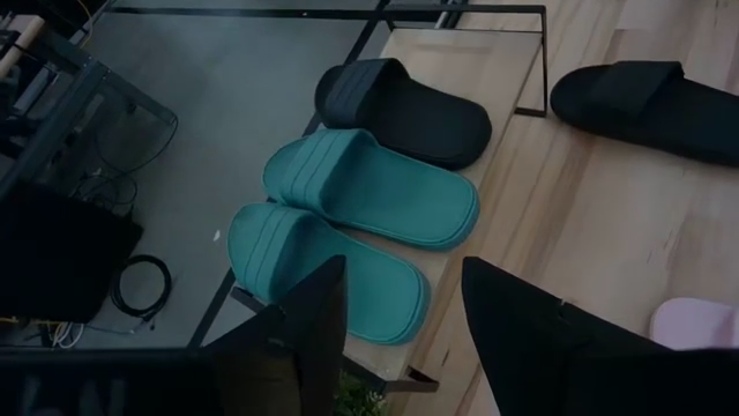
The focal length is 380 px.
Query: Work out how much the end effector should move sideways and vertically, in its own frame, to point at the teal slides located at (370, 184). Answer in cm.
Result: 1.3 centimeters left / 5.4 centimeters down
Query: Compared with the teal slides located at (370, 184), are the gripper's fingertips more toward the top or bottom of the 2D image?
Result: bottom
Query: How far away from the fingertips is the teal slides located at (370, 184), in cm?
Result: approx 29.5 centimeters
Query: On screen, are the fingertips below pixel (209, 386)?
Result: no
